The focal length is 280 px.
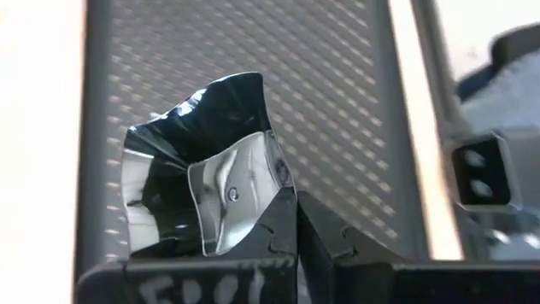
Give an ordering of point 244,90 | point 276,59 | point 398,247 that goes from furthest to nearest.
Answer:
point 276,59, point 398,247, point 244,90

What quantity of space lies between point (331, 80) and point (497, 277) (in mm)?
185

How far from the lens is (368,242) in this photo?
0.216 feet

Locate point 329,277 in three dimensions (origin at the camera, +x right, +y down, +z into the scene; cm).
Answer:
(1.4, 3.0, 6.5)

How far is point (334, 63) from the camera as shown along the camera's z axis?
0.684 feet

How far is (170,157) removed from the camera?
0.140m

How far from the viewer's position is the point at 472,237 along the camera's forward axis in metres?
0.185

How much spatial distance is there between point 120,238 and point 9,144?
10.8cm

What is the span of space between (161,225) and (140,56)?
141 mm

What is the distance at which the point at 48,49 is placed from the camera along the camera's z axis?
8.38 inches

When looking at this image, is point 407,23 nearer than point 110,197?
No

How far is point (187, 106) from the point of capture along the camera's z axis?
0.135 meters

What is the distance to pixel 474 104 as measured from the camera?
202 millimetres

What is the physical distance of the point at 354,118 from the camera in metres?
0.201

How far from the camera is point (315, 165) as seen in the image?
0.195 m

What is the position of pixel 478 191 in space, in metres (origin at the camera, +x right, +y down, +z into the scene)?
(0.125, 0.024, 0.163)

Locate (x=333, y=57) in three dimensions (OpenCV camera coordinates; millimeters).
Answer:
(48, -72, 209)

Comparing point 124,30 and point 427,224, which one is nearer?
point 427,224

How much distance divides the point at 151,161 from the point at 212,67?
100 mm

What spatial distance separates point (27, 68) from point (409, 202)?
29.8 cm

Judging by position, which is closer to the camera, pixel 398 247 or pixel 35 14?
pixel 398 247

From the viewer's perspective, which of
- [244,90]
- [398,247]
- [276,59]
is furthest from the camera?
[276,59]

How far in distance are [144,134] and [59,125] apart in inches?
4.42
